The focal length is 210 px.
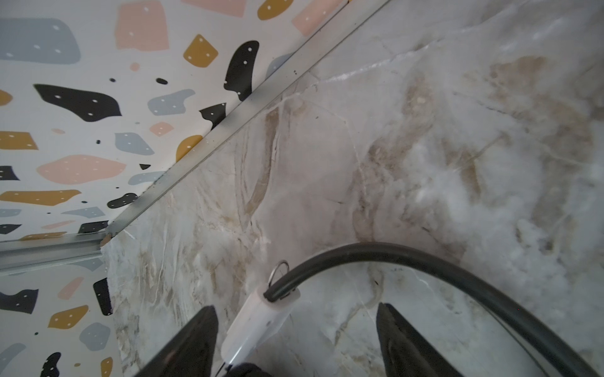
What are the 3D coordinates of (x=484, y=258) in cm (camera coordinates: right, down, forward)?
(9.0, 2.7, 10.2)

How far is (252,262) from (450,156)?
0.151 meters

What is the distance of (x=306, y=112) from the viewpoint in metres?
0.151

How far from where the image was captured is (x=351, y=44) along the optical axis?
0.137 m

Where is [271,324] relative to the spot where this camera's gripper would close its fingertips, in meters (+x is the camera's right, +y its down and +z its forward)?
(-0.013, 0.010, 0.016)

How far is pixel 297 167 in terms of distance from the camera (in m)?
0.154

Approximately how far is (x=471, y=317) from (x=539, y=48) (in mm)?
120

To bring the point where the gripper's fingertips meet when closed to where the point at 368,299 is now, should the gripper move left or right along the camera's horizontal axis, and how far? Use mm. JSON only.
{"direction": "right", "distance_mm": 44}

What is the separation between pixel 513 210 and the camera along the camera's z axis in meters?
0.097

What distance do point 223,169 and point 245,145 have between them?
3.1cm

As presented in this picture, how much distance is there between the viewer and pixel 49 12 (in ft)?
0.355

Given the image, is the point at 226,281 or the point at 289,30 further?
the point at 226,281

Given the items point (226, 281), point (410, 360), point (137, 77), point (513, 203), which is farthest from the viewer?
point (226, 281)

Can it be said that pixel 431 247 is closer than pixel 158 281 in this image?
Yes

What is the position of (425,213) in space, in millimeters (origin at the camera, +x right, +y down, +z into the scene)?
(69, 8, 114)

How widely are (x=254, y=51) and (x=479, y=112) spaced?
157 mm

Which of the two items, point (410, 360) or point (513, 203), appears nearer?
point (410, 360)

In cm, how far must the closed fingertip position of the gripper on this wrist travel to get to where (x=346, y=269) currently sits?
5.3

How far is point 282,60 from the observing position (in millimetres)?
184

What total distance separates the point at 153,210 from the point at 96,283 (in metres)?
0.227

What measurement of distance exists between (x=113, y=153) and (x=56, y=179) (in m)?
0.064

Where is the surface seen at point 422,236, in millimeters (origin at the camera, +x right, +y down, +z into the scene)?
(68, 19, 115)

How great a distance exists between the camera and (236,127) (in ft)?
0.643

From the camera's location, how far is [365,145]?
0.429 ft

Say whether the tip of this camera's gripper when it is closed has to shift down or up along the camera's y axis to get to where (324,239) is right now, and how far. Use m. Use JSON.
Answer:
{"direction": "up", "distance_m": 0.024}

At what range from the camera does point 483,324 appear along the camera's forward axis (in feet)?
0.335

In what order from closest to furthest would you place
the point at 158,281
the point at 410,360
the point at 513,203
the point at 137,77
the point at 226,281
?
the point at 410,360
the point at 513,203
the point at 137,77
the point at 226,281
the point at 158,281
